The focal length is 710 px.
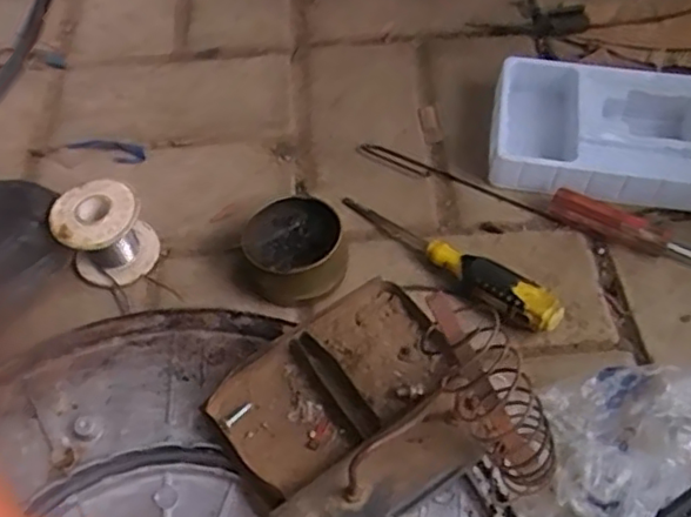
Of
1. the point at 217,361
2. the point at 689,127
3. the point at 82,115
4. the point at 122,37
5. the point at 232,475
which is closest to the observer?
the point at 232,475

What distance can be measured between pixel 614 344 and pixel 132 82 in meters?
0.41

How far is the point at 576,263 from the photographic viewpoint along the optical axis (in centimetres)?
47.4

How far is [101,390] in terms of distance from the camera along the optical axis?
358mm

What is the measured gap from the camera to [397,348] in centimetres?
35.3

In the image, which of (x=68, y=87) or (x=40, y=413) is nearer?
(x=40, y=413)

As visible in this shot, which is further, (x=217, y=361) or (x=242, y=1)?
(x=242, y=1)

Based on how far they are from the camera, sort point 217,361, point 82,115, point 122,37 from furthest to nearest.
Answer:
point 122,37 → point 82,115 → point 217,361

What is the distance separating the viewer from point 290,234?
47.3 centimetres

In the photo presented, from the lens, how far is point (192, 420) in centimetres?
34.7

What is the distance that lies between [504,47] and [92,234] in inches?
14.26

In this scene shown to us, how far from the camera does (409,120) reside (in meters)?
0.55

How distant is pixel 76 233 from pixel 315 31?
29.0 cm

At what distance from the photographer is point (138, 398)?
1.167 ft

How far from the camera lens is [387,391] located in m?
0.34

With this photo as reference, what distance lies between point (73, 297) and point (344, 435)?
23.5 cm

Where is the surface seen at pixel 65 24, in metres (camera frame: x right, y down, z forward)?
(-0.250, -0.209, 0.638)

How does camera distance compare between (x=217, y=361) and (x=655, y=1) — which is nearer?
(x=217, y=361)

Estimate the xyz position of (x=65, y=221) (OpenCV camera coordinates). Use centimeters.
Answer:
(-17.3, -2.3, 44.0)

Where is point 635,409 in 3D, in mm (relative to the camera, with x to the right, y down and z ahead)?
(147, 77, 363)

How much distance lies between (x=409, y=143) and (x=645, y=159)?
0.17 m

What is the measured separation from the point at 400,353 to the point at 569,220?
20.2 centimetres

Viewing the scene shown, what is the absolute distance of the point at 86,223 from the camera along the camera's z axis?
43.7 cm
